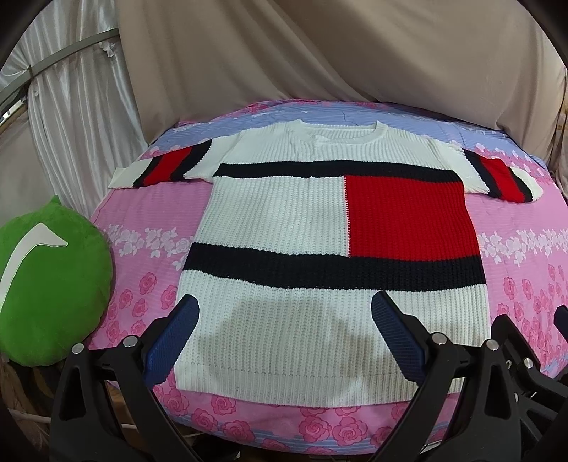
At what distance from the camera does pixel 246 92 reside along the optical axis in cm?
60.0

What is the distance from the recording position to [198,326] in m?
0.22

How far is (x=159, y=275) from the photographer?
28.2 centimetres

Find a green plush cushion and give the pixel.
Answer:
(46, 284)

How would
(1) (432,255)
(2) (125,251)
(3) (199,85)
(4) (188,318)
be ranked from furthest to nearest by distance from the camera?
(3) (199,85), (2) (125,251), (1) (432,255), (4) (188,318)

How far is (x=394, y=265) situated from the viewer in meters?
0.24

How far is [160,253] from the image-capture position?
12.05 inches

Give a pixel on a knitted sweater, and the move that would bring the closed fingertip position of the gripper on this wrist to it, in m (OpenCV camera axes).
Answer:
[320, 227], offset (0.048, -0.039, 0.157)

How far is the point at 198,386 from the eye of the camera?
17.9cm

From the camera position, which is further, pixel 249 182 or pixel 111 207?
pixel 111 207

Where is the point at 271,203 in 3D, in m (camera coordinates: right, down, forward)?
(-0.018, -0.040, 0.321)

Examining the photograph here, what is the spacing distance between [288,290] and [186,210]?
0.23m

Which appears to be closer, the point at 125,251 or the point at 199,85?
the point at 125,251

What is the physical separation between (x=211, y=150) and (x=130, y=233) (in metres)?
0.25

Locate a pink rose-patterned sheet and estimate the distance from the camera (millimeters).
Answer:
(149, 220), 357 millimeters

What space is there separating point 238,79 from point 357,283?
661 mm

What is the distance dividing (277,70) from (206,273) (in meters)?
0.61

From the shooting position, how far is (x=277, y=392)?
17.3 centimetres

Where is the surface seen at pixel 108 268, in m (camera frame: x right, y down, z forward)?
(-0.295, 0.064, 0.277)

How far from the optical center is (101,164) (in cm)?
42.6
